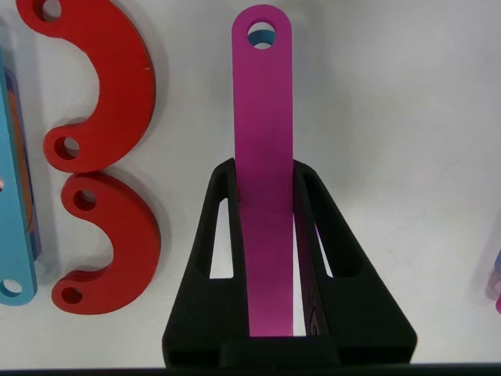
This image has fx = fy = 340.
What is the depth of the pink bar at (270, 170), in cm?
11.3
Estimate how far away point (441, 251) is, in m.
0.170
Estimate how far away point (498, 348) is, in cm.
19.5
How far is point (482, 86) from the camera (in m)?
0.143
